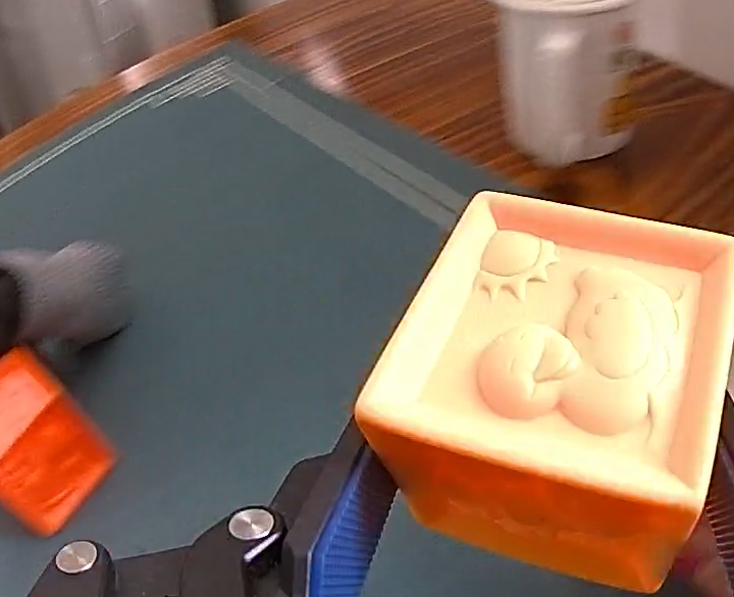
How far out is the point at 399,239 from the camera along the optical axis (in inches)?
13.29

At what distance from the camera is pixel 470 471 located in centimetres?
9.0

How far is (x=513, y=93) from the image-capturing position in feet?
1.163

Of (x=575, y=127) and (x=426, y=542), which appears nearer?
(x=426, y=542)

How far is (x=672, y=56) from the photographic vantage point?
1.388 ft

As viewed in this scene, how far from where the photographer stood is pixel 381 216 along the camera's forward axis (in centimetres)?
35.4

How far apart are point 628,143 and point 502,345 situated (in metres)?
0.317

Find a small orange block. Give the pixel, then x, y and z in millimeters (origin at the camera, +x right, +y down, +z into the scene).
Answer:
(29, 454), at (-149, 67, 236)

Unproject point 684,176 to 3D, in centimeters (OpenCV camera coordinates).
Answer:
(18.3, -7.1, 32.6)

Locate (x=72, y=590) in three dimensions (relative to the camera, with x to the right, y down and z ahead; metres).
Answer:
(-0.041, 0.038, 0.070)

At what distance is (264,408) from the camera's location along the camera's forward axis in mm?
279

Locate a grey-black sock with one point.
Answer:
[49, 301]

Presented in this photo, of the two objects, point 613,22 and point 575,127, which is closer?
point 613,22

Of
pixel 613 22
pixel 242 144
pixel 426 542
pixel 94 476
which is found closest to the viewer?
pixel 426 542

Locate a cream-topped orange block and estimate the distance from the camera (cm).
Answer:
(559, 388), 8.9 cm

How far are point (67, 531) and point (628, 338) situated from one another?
26.6cm

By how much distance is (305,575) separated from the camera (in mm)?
75

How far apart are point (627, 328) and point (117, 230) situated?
0.392 meters

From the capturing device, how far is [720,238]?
3.70 inches

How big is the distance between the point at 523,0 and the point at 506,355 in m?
0.281
